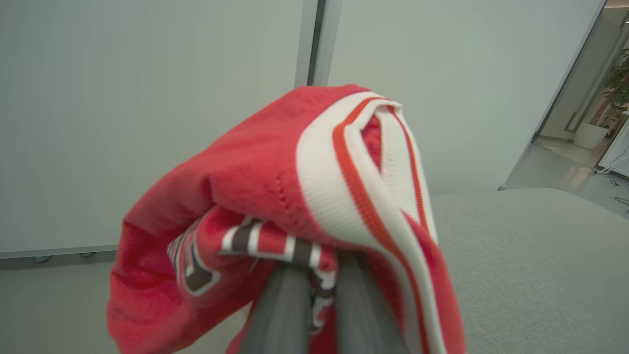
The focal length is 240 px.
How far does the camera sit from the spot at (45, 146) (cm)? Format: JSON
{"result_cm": 48.5}
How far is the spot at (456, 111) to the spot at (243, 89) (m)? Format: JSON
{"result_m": 0.681}
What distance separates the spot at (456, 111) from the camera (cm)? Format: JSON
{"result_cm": 79.1}
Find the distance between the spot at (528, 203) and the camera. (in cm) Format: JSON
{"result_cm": 62.7}
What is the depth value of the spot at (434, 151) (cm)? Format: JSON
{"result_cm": 85.1}
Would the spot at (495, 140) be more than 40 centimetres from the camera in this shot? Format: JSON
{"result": true}
